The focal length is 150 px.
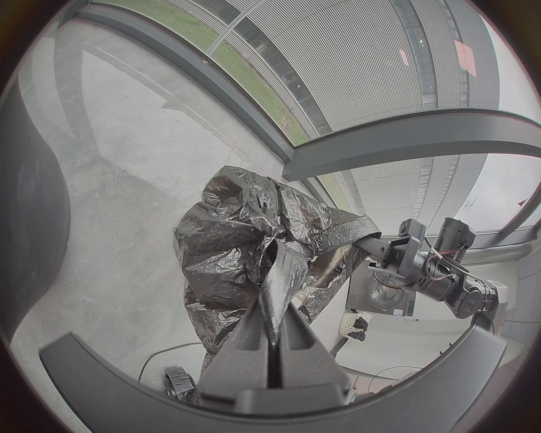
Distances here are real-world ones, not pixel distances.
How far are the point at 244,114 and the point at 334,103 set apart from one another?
344mm

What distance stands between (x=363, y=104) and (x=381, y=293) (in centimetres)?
185.6

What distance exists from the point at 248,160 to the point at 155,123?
0.34 meters

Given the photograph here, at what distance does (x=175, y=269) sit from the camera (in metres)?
0.34

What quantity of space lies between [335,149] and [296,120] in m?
0.23

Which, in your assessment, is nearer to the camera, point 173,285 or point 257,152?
point 173,285

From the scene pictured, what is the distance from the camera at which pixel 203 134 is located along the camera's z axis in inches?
15.63

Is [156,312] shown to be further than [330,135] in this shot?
No

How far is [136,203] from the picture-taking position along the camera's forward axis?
0.27m

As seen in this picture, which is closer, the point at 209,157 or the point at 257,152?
the point at 209,157

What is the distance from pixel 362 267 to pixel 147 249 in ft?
6.51

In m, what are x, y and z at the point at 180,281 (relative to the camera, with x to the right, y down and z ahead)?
(-0.245, 0.174, 0.340)

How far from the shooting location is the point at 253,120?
19.91 inches

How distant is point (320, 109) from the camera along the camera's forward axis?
0.48m

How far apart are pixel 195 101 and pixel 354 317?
2.21 meters

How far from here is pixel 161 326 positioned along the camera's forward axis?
0.28m

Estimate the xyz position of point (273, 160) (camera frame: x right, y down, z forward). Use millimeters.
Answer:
(15, -259, 641)

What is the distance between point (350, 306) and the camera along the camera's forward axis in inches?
59.40

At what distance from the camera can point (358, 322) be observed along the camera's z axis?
1268mm

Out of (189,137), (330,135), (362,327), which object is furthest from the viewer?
(362,327)

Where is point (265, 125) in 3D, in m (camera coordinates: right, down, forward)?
(-0.022, -0.376, 0.538)

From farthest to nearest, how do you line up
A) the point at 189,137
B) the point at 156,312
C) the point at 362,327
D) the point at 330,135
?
the point at 362,327 > the point at 330,135 > the point at 189,137 > the point at 156,312

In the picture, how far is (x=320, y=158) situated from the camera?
0.56 metres
